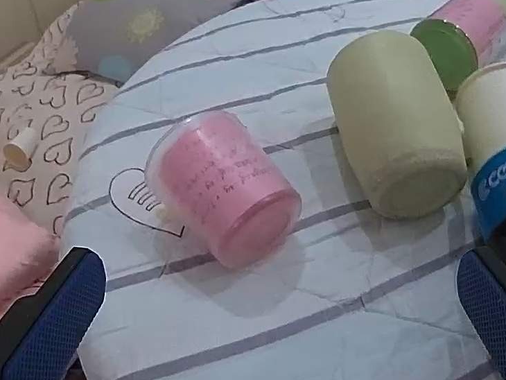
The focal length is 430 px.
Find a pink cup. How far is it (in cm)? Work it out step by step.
Position in the image: (208, 170)
Endpoints: (173, 128), (274, 249)
Size in pixels = sqrt((274 - 173)^2 + (249 - 128)^2) = 158 px
Physical size ≈ 8.6 cm
Depth = focal length * physical size / size in pixels = 430 * 8.6 / 158 = 23.4 cm
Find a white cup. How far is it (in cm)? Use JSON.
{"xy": [504, 105], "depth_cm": 23.5}
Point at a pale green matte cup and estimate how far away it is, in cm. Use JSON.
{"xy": [393, 111], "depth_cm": 23.2}
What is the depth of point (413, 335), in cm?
18.9
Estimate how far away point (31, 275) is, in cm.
50.9
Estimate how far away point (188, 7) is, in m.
1.10
